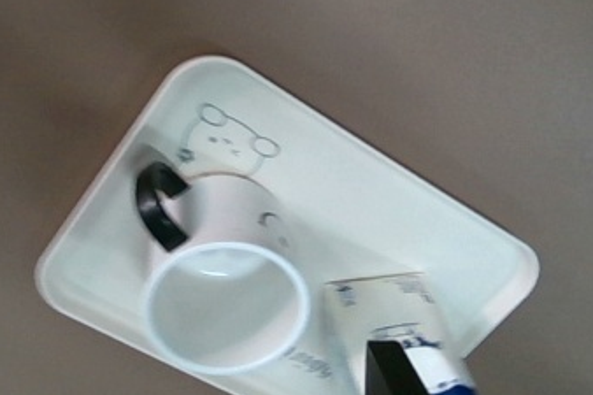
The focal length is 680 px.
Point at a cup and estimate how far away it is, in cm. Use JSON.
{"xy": [228, 306], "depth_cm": 46.0}
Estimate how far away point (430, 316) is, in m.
0.44
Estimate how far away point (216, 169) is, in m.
0.45
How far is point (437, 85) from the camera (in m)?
0.43
